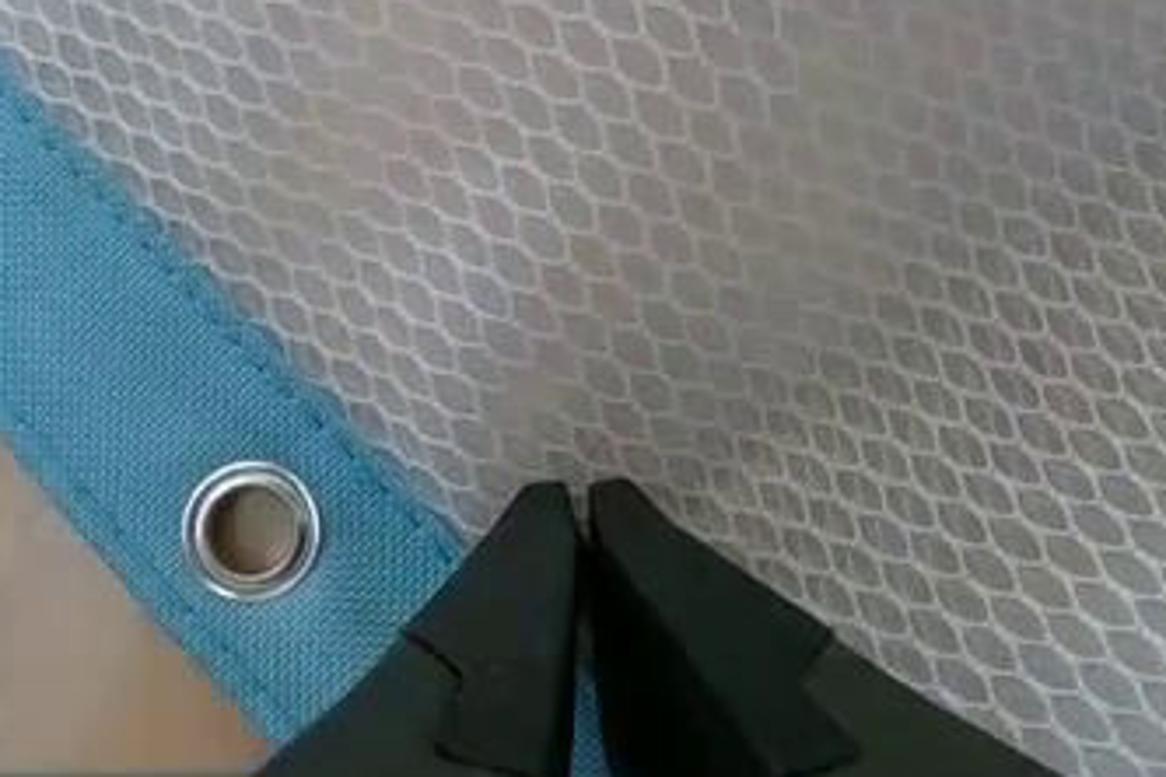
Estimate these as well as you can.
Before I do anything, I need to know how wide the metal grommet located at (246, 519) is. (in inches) The metal grommet located at (246, 519) is approximately 0.5 in in width.
